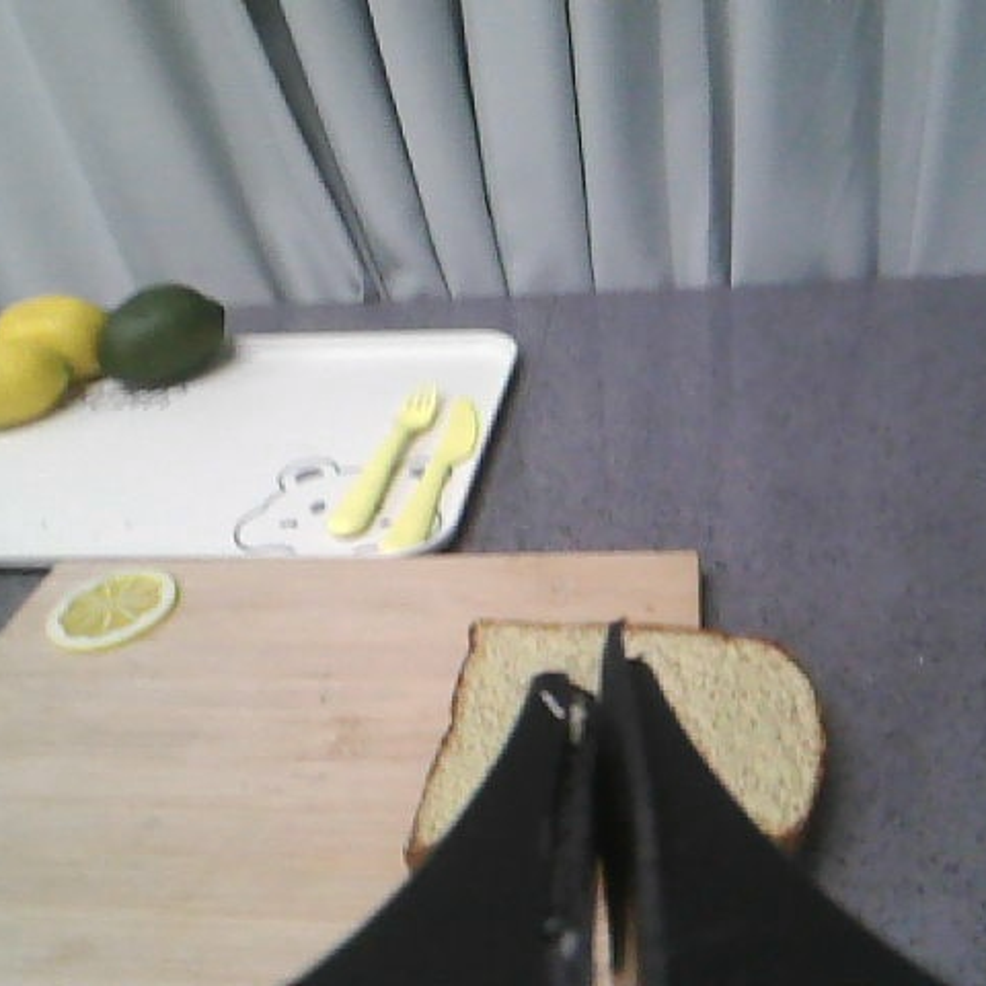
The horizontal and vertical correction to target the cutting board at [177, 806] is 155 mm left and 185 mm down.
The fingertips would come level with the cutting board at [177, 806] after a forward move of 218 mm.
